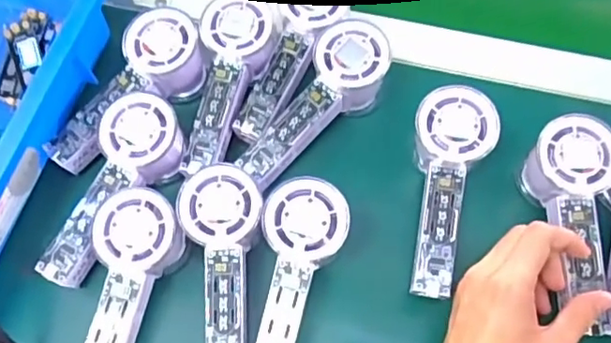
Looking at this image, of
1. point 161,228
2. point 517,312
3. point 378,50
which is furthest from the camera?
point 378,50

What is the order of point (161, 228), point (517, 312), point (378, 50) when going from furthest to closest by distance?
point (378, 50), point (161, 228), point (517, 312)

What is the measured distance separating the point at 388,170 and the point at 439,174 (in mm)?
63

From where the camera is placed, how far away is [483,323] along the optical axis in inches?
14.10

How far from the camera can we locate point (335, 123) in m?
0.490

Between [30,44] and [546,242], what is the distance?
441 mm

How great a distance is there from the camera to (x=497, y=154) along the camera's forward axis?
48.4 cm

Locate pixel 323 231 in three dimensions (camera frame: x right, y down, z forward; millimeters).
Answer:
(12, 41, 397)

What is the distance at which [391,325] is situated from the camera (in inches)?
17.87

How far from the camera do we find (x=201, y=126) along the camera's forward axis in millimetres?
450

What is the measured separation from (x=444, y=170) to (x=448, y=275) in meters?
0.076

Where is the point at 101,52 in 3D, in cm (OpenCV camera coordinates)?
(-17.7, -10.4, 51.5)

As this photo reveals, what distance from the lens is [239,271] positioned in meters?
0.409

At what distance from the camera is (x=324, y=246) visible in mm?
398

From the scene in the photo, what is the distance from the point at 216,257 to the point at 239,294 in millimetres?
30

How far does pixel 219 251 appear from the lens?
0.408 meters

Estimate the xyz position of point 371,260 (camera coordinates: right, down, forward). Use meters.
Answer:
(0.052, 0.070, 0.466)

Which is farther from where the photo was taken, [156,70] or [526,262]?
[156,70]

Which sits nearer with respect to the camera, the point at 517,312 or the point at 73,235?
the point at 517,312

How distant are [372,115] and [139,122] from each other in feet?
0.610

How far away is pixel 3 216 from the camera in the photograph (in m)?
0.438

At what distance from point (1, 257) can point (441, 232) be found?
1.082 ft
